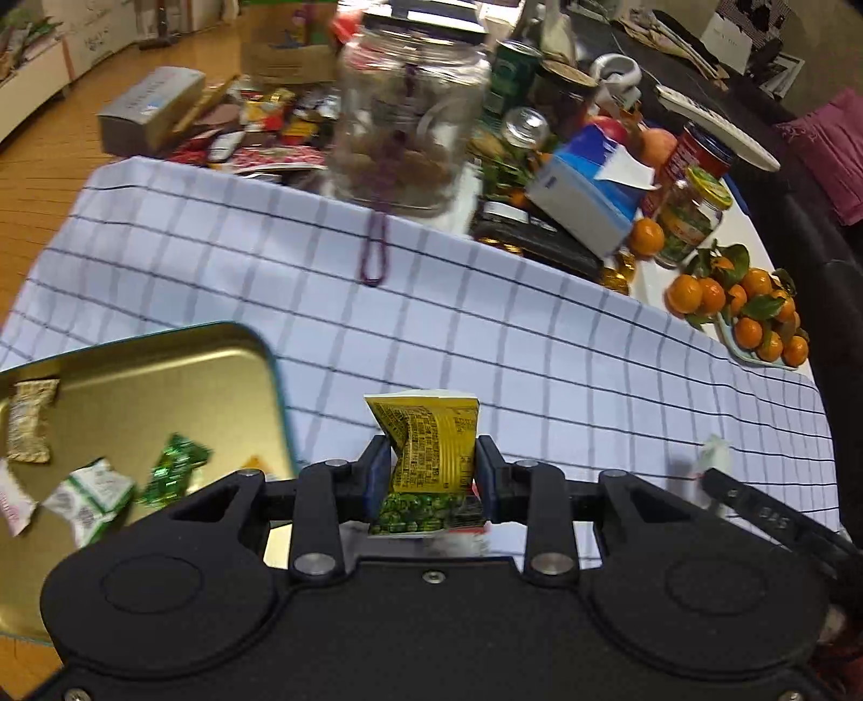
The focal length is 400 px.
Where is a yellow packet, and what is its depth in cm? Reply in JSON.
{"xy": [430, 427], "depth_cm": 14.4}
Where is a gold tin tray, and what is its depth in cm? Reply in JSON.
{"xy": [205, 383], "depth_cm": 25.4}
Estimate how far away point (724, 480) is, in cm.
20.2
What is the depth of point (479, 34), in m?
0.193
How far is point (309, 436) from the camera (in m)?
0.255
